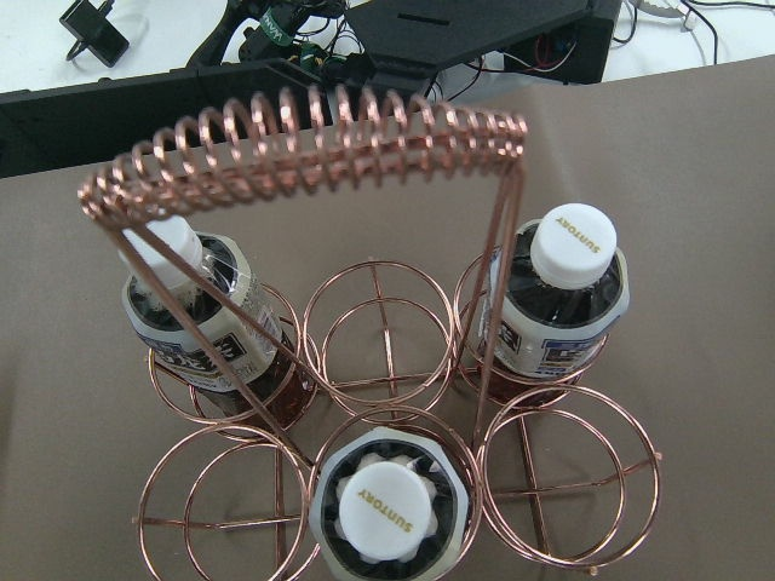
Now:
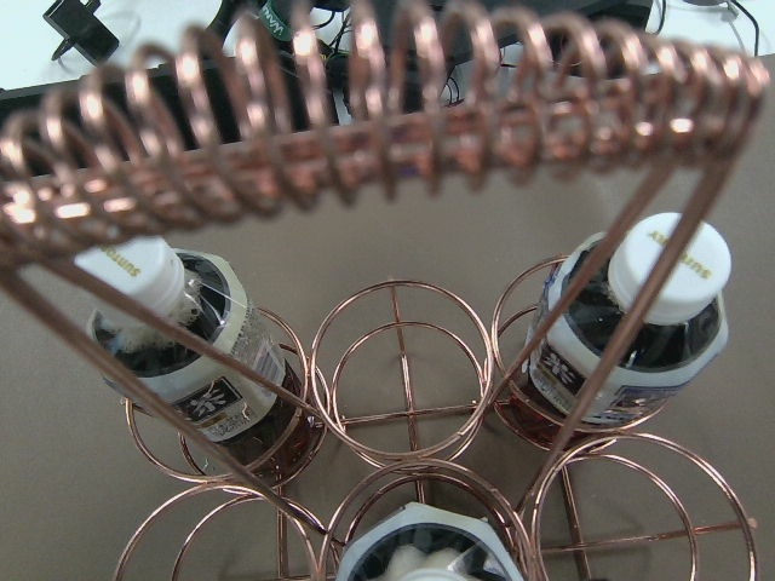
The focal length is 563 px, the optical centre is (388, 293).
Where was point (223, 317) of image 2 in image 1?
[232, 285]
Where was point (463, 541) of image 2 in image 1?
[415, 451]
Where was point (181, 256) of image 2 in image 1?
[199, 236]
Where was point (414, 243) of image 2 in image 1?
[398, 231]
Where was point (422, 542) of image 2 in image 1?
[383, 452]
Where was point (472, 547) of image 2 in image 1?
[422, 456]
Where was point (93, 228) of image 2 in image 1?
[175, 205]
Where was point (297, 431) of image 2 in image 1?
[292, 390]
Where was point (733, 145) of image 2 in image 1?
[516, 163]
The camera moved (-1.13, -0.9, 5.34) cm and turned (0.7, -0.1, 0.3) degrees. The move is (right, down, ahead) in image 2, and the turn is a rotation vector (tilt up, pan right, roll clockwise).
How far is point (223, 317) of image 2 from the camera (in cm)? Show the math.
Same point in image 1: (232, 285)
Lens distortion: small
Corrected for the turn = (232, 285) rotated by (-0.7, 0.1, -0.3) degrees = (233, 293)
Shift in y = 293 - 317 = -24 px
Pixels from centre = 293 - 293 = 0 px
Depth = (focal length * move down - pixels from centre * move ahead) / shift = (563 * (-0.9) - 0 * 5.34) / (-24) = (-506.7 - 0) / (-24) = -506.7 / (-24) = 21.1 cm
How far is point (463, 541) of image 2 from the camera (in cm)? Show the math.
Same point in image 1: (415, 451)
Lens distortion: small
Corrected for the turn = (415, 451) rotated by (-0.7, 0.1, -0.3) degrees = (417, 458)
Shift in y = 458 - 541 = -83 px
Pixels from centre = 458 - 293 = 165 px
Depth = (focal length * move down - pixels from centre * move ahead) / shift = (563 * (-0.9) - 165 * 5.34) / (-83) = (-506.7 - 881.1) / (-83) = -1387.8 / (-83) = 16.7 cm
